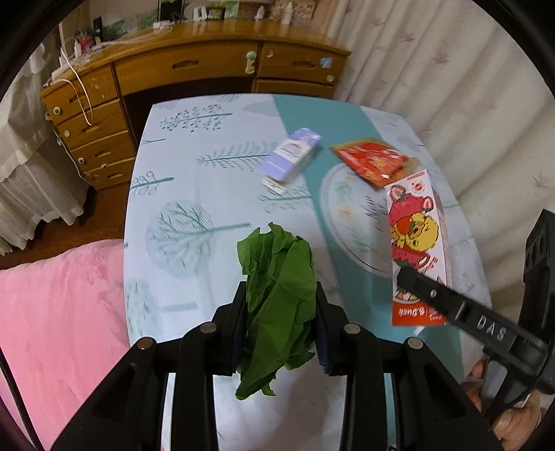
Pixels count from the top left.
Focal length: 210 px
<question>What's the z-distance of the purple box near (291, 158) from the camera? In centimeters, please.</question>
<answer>25.8 centimeters</answer>
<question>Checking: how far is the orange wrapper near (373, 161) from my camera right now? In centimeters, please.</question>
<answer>31.4 centimeters</answer>
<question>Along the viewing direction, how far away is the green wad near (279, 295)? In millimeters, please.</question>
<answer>90 millimeters</answer>
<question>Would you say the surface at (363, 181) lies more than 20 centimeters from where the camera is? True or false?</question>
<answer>true</answer>
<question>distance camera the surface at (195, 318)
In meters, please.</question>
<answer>0.195 meters</answer>
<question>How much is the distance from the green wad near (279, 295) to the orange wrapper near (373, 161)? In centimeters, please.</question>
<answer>31.1 centimeters</answer>
